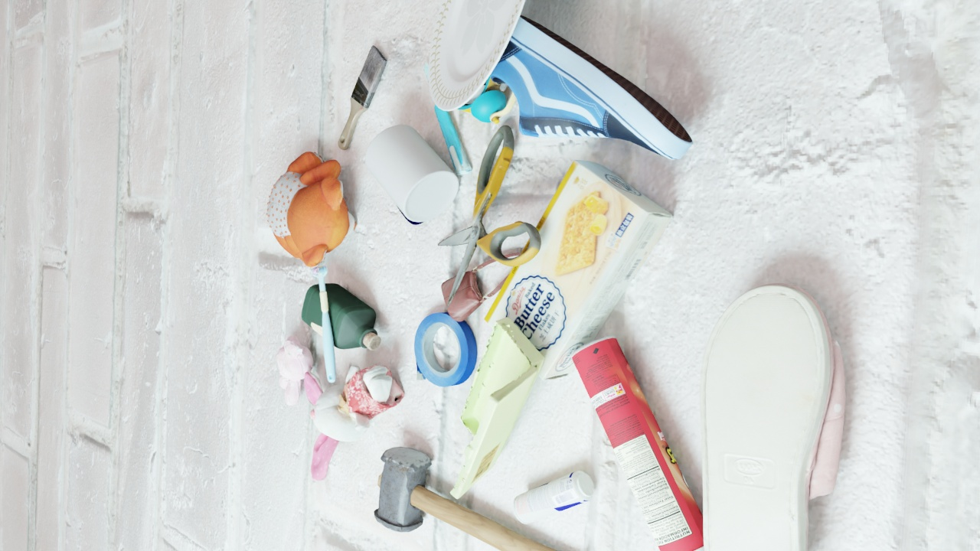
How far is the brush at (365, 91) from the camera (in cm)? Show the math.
Opposite edges: (380, 51), (340, 149)
True span across the line of sight ≈ 14.8 cm
Span in the image = √((380 − 340)² + (149 − 51)²) = 106 px
Focal length ≈ 700 px
Depth = focal length × true span ÷ span in the image = 700 × 14.8 ÷ 106 = 97.7 cm
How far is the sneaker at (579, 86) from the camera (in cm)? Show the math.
Opposite edges: (506, 48), (682, 156)
True span across the line of sight ≈ 20.8 cm
Span in the image = √((682 − 506)² + (156 − 48)²) = 206 px
Depth = focal length × true span ÷ span in the image = 700 × 20.8 ÷ 206 = 70.7 cm
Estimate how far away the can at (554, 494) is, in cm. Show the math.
Opposite edges: (514, 513), (593, 481)
True span across the line of sight ≈ 9.1 cm
Span in the image = √((593 − 514)² + (513 − 481)²) = 85 px
Depth = focal length × true span ÷ span in the image = 700 × 9.1 ÷ 85 = 74.9 cm
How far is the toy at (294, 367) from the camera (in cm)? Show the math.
Opposite edges: (307, 348), (285, 402)
True span across the line of sight ≈ 8.9 cm
Span in the image = √((307 − 285)² + (402 − 348)²) = 58 px
Depth = focal length × true span ÷ span in the image = 700 × 8.9 ÷ 58 = 107.4 cm
